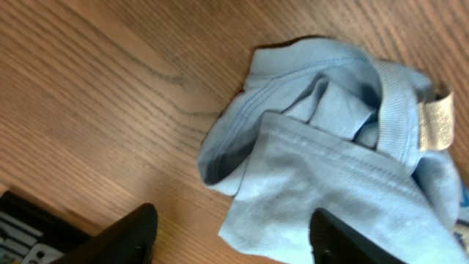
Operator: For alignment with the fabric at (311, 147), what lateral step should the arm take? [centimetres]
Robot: 5.1 cm to the right
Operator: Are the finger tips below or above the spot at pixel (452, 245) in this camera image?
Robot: above
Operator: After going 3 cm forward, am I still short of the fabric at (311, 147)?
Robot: yep
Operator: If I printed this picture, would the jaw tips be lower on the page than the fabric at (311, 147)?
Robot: yep
